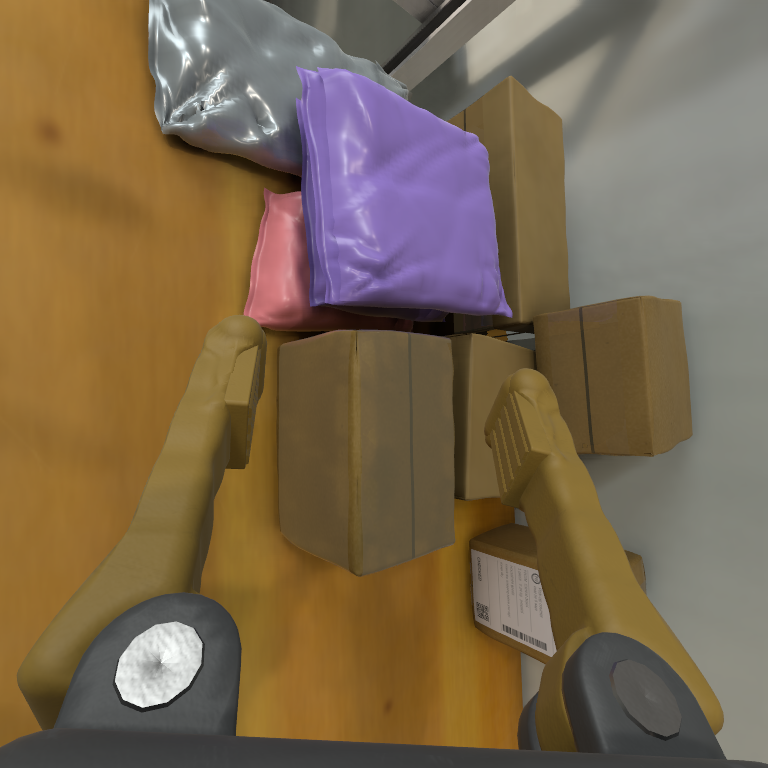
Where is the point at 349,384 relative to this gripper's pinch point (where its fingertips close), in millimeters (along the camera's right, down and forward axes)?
(-20, 1, 107)

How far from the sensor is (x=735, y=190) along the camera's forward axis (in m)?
0.36

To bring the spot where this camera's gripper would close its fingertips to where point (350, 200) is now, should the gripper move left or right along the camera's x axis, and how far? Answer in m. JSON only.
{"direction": "left", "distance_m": 0.020}

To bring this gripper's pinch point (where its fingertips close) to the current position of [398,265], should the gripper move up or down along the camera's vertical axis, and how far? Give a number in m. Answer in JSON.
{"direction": "up", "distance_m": 0.075}

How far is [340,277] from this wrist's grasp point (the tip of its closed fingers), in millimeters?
136

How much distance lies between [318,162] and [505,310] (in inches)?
7.35

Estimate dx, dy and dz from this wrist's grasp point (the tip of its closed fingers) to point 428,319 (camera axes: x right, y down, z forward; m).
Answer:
(0.039, -0.056, 0.224)

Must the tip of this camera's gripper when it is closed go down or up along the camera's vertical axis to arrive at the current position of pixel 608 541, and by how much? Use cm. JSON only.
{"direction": "down", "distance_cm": 3.3}

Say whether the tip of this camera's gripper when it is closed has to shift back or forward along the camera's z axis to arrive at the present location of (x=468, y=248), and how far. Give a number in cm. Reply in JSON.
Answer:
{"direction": "forward", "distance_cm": 16.5}

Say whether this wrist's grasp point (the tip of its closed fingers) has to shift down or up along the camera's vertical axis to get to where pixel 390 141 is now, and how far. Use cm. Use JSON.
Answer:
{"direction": "up", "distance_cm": 15.3}

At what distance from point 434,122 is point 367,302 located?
0.14m

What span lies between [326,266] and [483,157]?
166 mm

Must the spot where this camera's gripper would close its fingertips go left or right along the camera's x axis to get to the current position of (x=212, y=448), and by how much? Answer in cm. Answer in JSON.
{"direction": "left", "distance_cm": 3.5}

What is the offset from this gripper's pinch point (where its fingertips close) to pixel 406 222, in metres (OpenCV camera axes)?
(0.014, -0.103, 0.126)

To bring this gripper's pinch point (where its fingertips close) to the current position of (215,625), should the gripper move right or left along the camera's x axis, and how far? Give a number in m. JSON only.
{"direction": "left", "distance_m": 0.022}

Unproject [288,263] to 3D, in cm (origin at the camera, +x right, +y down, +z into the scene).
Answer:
(-7.0, -8.8, 30.1)

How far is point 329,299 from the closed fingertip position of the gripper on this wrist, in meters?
0.13

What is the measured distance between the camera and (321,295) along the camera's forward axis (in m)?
0.30

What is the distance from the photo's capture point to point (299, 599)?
0.32m

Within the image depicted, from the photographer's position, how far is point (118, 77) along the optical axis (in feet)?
0.85
